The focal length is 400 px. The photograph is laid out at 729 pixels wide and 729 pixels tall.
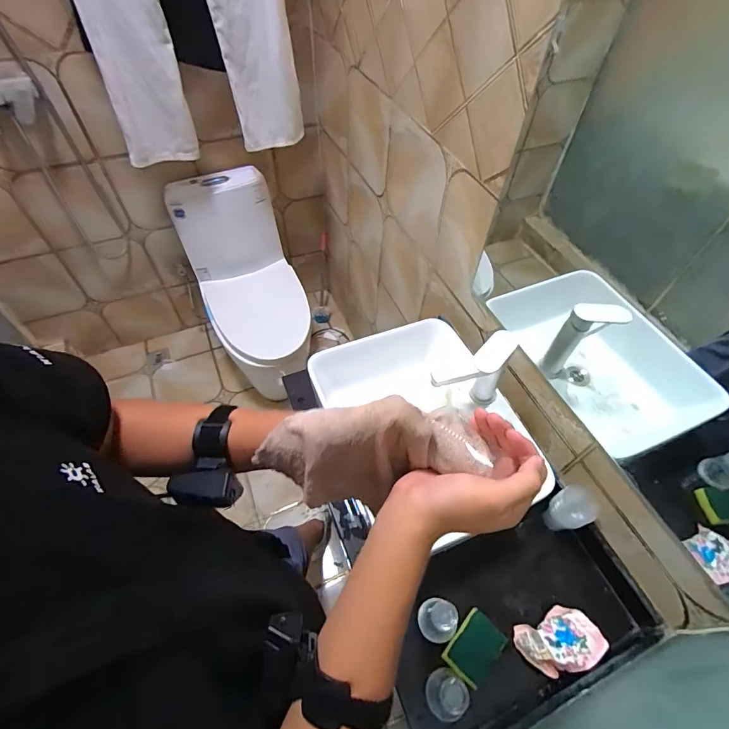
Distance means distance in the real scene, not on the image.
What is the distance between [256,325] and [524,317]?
3.913 ft

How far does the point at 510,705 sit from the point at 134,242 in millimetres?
1815

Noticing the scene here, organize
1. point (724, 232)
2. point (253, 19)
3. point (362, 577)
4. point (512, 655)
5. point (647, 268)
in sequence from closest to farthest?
point (362, 577) < point (512, 655) < point (253, 19) < point (724, 232) < point (647, 268)

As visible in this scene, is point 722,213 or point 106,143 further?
point 722,213

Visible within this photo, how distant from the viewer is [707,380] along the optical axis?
90.8 cm

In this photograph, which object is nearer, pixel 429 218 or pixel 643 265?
pixel 429 218

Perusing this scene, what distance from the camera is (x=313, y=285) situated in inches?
86.21

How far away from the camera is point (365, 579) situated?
0.347m

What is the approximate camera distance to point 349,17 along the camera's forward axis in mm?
1125

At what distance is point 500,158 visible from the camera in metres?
0.731

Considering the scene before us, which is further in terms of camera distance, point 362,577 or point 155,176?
point 155,176

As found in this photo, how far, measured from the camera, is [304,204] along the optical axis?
1.823 metres

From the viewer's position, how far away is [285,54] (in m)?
1.126

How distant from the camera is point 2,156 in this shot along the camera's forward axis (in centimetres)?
121.6

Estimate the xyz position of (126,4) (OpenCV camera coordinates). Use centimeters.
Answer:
(-56.0, -84.6, 94.7)

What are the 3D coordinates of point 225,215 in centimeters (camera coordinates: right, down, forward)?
(-53.3, -57.4, 155.1)

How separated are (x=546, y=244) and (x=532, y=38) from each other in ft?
7.002

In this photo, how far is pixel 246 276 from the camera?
1749 millimetres

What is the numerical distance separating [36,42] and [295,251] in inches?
43.43

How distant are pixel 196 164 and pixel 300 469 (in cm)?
145.8

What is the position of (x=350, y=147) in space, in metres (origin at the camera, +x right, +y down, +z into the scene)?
(-0.050, -0.758, 1.409)

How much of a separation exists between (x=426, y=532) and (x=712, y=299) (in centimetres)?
221.1

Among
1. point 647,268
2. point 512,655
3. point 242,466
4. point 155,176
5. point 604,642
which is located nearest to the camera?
point 242,466
